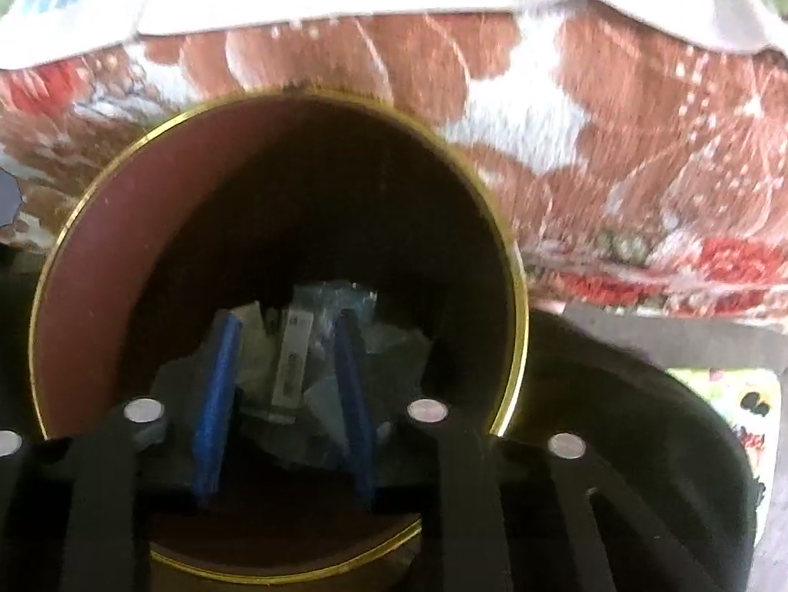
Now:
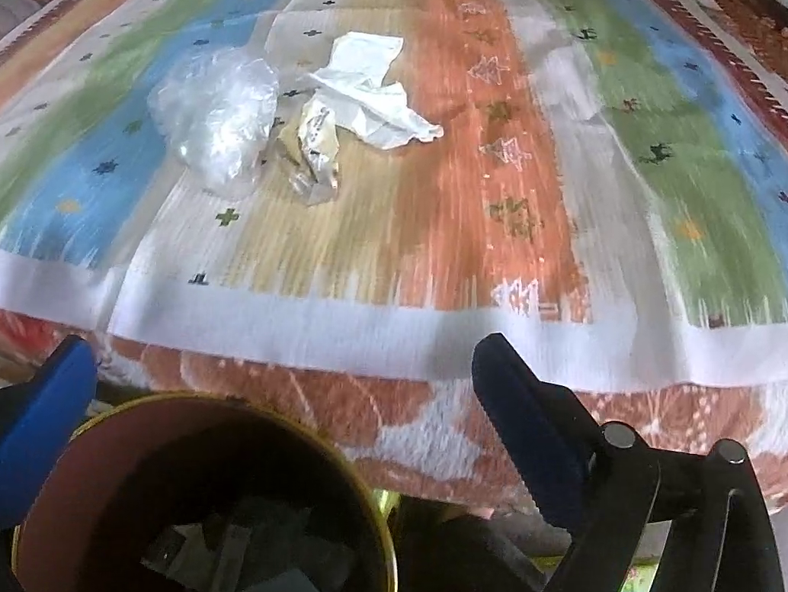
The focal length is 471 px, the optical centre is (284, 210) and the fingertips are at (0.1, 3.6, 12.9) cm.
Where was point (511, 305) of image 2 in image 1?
out of view
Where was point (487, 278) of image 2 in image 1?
out of view
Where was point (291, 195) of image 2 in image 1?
out of view
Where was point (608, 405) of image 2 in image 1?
[706, 68]
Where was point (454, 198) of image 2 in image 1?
out of view
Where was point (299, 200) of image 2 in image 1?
out of view
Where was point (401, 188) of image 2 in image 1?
out of view
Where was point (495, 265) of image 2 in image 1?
out of view
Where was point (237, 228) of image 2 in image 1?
out of view
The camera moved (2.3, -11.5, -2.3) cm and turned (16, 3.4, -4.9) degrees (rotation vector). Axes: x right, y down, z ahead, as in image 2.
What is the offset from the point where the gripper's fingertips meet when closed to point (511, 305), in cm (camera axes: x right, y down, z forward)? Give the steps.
Same point in image 1: out of view, so can't triangulate
Estimated depth: about 23.2 cm
Right of the camera: about 12.5 cm
Down from the camera: about 5.2 cm
Offset = (right, down, depth) - fingertips = (12.5, 5.2, 23.2) - (0.1, 3.6, 12.9) = (12.4, 1.6, 10.3) cm
Between the fingers? no
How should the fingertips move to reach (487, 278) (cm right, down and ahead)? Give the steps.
Same point in image 1: out of view, so can't triangulate
Estimated depth: about 24.5 cm
Right of the camera: about 11.4 cm
Down from the camera: about 3.8 cm
Offset = (right, down, depth) - fingertips = (11.4, 3.8, 24.5) - (0.1, 3.6, 12.9) = (11.3, 0.2, 11.6) cm
Between the fingers? no
